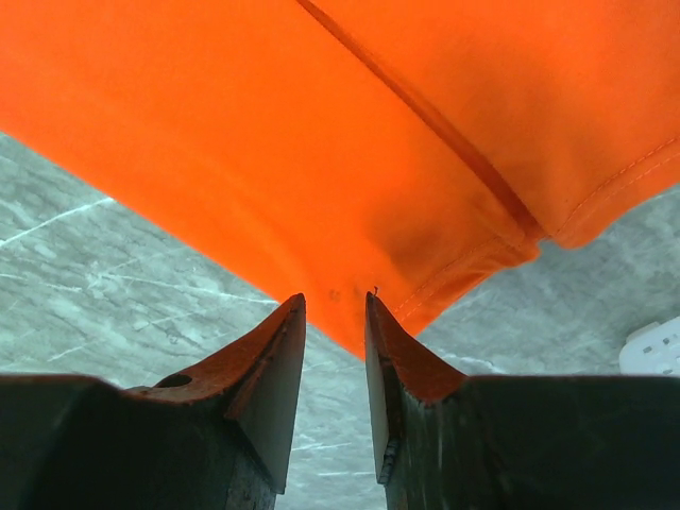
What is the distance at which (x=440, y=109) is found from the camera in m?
0.155

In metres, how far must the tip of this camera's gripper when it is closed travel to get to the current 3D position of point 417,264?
0.063

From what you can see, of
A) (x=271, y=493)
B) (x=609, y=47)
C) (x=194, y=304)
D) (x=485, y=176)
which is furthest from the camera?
(x=194, y=304)

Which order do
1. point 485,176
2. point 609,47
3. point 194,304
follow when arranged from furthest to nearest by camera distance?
point 194,304, point 485,176, point 609,47

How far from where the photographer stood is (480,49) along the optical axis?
14.2 centimetres

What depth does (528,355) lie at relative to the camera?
249 millimetres

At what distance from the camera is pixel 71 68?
0.148 meters

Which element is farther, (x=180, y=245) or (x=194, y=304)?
(x=194, y=304)

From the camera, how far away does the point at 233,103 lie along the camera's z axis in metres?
0.158

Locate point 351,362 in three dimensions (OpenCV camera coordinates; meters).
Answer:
(0.002, 0.067, 0.256)

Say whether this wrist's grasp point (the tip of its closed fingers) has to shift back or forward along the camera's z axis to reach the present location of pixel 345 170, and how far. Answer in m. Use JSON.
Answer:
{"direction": "forward", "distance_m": 0.025}

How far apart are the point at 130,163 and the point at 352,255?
10.3 centimetres

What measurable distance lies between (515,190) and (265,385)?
0.437 feet

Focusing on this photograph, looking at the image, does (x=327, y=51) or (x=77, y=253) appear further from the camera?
(x=77, y=253)

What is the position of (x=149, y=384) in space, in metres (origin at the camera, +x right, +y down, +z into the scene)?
(-0.131, 0.086, 0.272)

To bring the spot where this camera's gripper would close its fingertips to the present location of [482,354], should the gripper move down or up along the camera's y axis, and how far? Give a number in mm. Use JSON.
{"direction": "down", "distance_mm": 42}

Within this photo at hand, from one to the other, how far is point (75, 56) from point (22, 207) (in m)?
0.086

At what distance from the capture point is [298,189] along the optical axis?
180 mm

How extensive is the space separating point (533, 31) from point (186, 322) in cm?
21.4

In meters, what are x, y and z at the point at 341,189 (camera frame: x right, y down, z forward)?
(-0.003, -0.027, 0.179)

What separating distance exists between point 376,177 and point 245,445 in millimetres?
127

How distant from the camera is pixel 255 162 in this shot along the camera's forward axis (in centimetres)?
17.3

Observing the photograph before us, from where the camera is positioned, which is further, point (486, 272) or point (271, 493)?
point (486, 272)

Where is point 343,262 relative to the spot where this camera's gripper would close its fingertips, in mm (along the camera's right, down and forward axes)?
(3, -14, 52)

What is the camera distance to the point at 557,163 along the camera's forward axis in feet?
0.537

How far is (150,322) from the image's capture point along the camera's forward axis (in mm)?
236

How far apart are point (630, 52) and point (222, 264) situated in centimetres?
18.5
